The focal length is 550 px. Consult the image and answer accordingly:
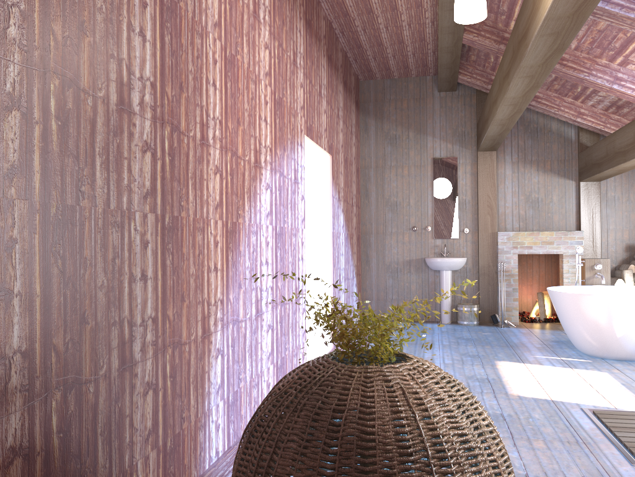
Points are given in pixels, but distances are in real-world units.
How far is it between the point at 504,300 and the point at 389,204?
7.04 feet

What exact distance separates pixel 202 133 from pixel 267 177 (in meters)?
1.10

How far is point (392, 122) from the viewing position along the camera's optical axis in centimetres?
826

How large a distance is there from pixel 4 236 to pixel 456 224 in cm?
712

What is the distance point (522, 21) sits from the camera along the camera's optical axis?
394 centimetres

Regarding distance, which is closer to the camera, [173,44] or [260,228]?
[173,44]

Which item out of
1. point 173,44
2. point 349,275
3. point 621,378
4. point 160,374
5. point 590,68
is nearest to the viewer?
point 160,374

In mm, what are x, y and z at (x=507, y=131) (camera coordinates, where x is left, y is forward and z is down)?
(-2251, 6512, -1259)

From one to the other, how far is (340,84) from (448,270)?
3034 mm

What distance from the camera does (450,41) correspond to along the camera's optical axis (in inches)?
240

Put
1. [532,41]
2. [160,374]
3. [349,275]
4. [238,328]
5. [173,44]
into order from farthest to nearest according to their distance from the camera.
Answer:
[349,275]
[532,41]
[238,328]
[173,44]
[160,374]

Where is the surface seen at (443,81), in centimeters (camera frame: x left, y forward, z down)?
(-174, 756, -216)

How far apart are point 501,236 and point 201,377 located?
19.5 feet

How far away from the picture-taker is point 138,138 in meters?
2.23

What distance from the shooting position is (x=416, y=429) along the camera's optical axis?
5.19ft

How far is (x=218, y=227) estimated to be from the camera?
3033 millimetres

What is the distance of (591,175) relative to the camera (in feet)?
23.2

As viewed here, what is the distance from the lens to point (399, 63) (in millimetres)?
7569

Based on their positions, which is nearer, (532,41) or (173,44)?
(173,44)

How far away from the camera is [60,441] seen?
175cm

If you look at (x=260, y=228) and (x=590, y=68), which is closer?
(x=260, y=228)

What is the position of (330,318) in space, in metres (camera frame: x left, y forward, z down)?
(-0.05, 2.00, 0.29)

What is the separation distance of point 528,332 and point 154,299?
5.85 metres
